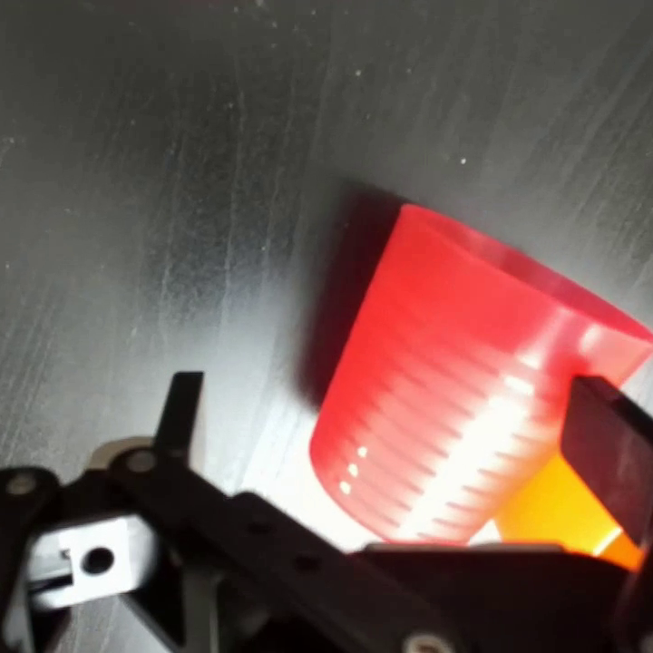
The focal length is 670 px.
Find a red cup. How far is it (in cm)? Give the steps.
Pixel: (480, 332)
Edge pixels: (349, 335), (553, 453)
Span in pixels = √((553 - 349)² + (453 - 335)²) = 236 px
Physical span ≈ 6.2 cm
Distance = focal length × physical span / span in pixels = 670 × 6.2 / 236 = 17.6 cm
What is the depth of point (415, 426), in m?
0.17
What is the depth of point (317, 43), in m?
0.21
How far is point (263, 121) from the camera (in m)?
0.21
